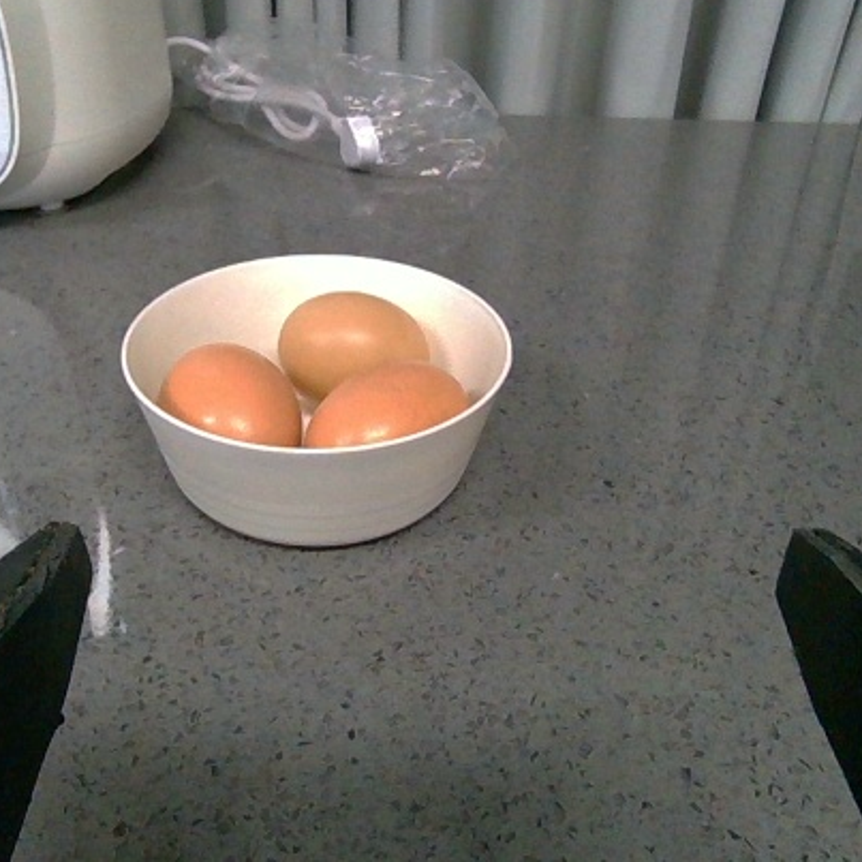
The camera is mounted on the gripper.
The white bowl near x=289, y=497 sits on which side of the fingers, left or right? Answer: Left.
How far ahead, along the approach direction, is the white bowl from the gripper fingers? Answer: 103 mm.
